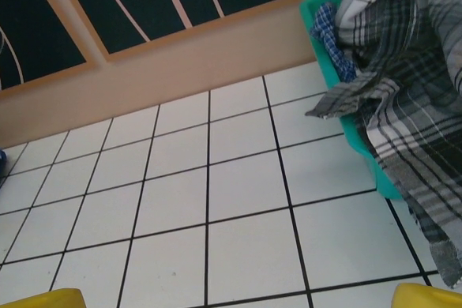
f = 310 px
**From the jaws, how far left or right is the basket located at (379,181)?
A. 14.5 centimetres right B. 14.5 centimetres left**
A. 14.5 centimetres right

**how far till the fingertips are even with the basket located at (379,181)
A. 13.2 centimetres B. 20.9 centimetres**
B. 20.9 centimetres

